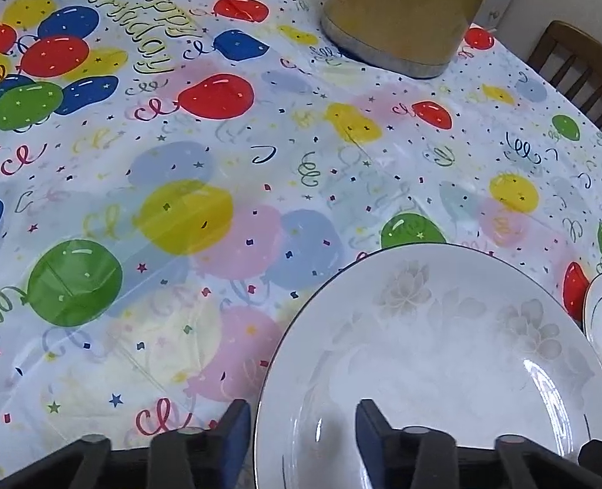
The picture puts the surface at (175, 296) at a depth of 19.6 centimetres.
From the camera's viewpoint, the farther of the surface at (212, 378) and the surface at (251, 95) is the surface at (251, 95).
The surface at (524, 479) is at a depth of 6.9 centimetres.
The camera is separated from the surface at (97, 3) by 30.1 centimetres.
The distance of the surface at (97, 3) from the surface at (212, 378) is about 31.8 centimetres.
Ranking the surface at (239, 286) and the surface at (326, 130) by depth, the farther comes out as the surface at (326, 130).
The direct distance between the surface at (524, 479) and the surface at (175, 296) works out to 16.5 centimetres.
distance from the surface at (239, 286) to the surface at (326, 130) is roughly 13.3 centimetres
